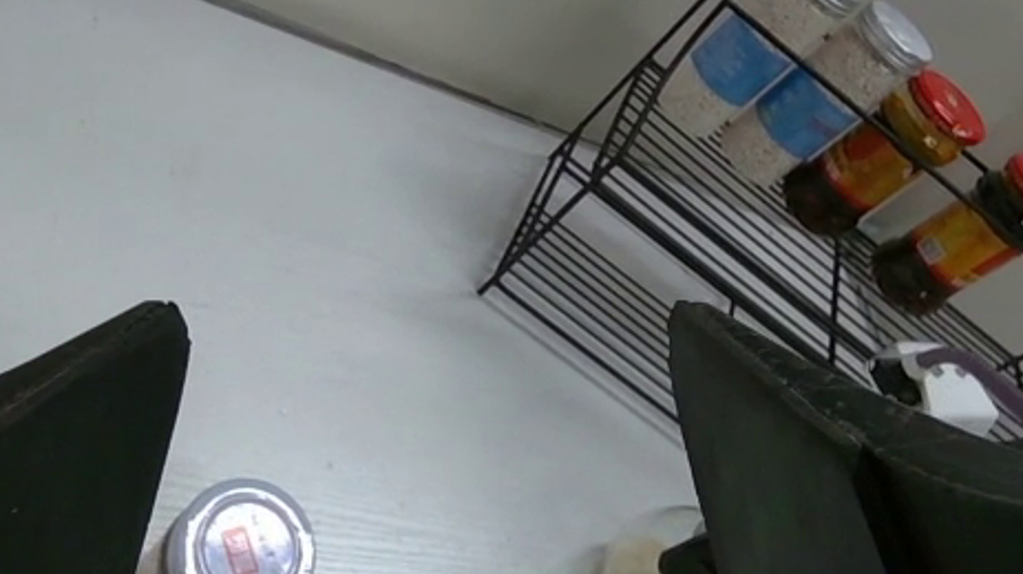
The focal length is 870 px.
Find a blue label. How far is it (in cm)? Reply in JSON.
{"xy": [734, 58], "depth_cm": 60.3}
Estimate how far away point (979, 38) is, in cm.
81.0
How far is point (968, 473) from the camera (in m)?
0.08
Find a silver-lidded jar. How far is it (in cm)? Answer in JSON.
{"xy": [228, 566], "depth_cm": 34.6}
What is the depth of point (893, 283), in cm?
66.0
